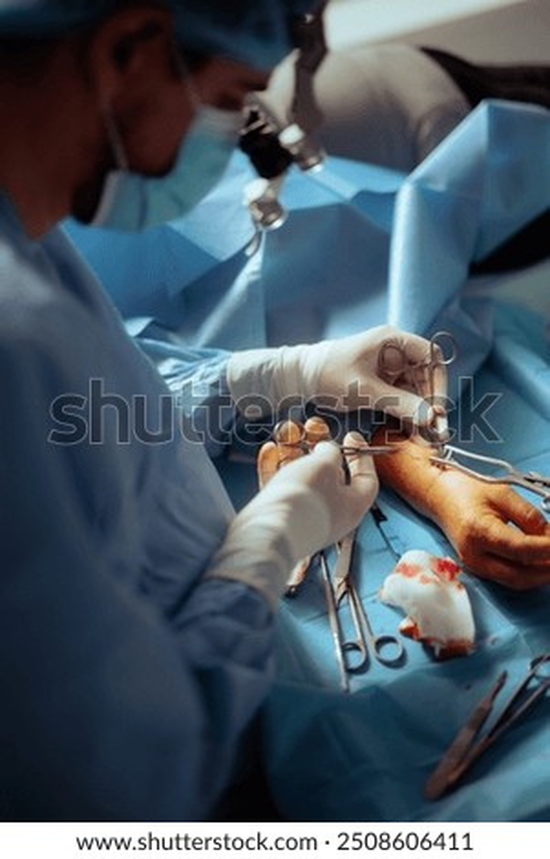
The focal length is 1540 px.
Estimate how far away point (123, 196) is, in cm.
113.0
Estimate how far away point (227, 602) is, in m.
1.166
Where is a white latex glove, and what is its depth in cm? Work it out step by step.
Position in the image: (335, 377)
Opposite edges: (229, 377), (444, 377)
Size in the image = 444 - 229 = 215 px
Real size: about 21.8 cm
Depth = focal length * real size / size in the image = 1540 * 21.8 / 215 = 156.1 cm
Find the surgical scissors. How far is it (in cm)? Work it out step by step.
Position in the image: (360, 620)
Opposite edges: (342, 540), (382, 664)
Size in the image = sqrt((382 - 342)^2 + (664 - 540)^2) = 130 px
Real size: about 11.5 cm
Depth = focal length * real size / size in the image = 1540 * 11.5 / 130 = 136.2 cm
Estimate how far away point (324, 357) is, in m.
1.563
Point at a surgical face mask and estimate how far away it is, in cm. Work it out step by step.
Position in the image: (176, 185)
Opposite edges: (92, 225), (242, 121)
Size in the image = sqrt((242 - 92)^2 + (225 - 121)^2) = 183 px
Real size: about 13.5 cm
Depth = focal length * real size / size in the image = 1540 * 13.5 / 183 = 113.6 cm
